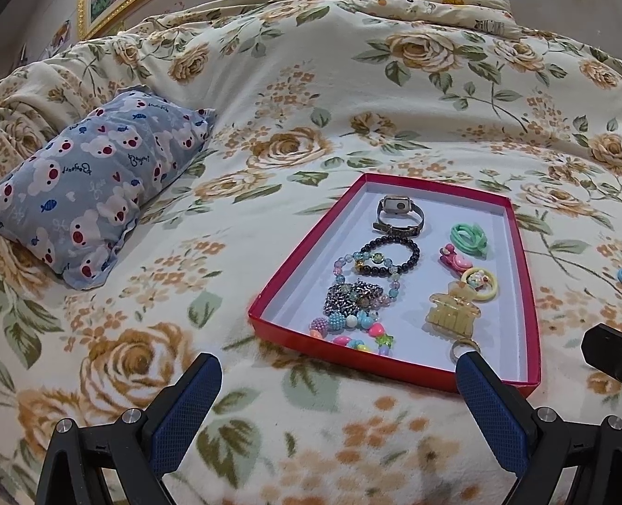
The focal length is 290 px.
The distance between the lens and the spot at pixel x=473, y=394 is 3.3 inches.
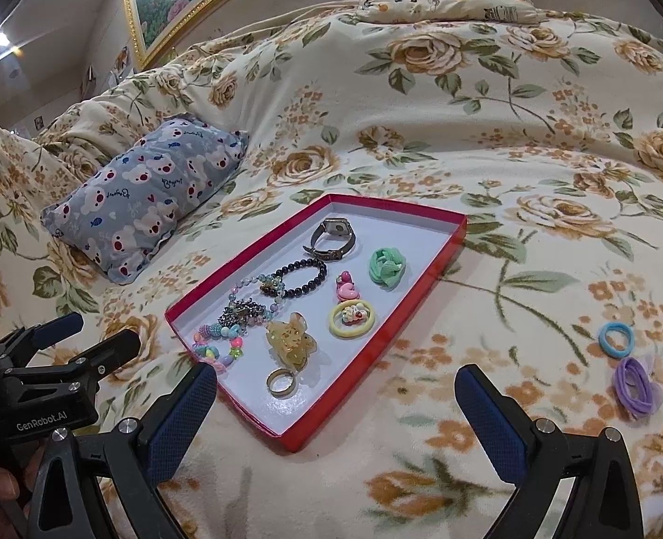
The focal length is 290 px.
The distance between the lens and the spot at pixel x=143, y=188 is 21.4 inches.
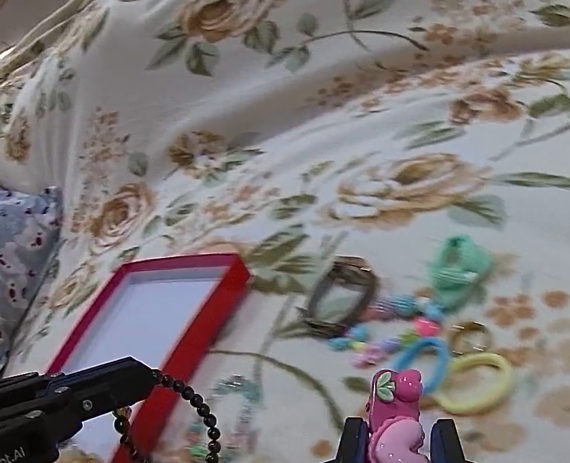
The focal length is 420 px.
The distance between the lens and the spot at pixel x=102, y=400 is 6.6 inches.
